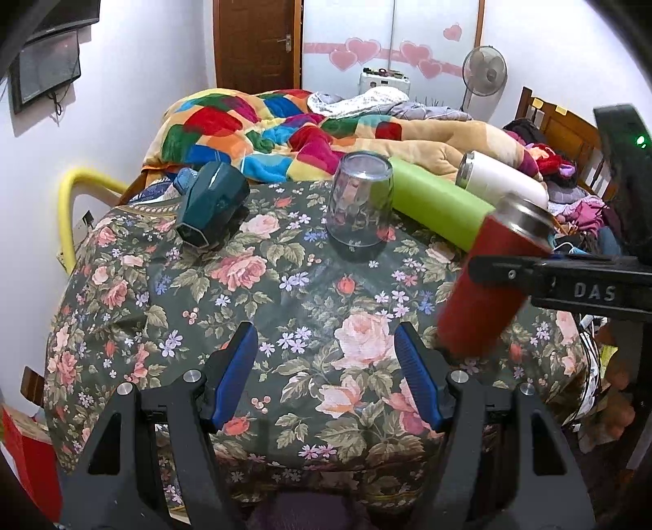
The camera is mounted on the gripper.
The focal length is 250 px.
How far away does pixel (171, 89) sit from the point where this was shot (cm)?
around 136.7 cm
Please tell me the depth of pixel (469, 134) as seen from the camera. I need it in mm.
around 572 mm
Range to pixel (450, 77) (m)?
around 1.527 m
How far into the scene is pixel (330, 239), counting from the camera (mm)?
around 276 mm
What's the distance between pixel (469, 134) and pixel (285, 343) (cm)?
around 72.8 cm
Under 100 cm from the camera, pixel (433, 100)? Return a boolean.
false
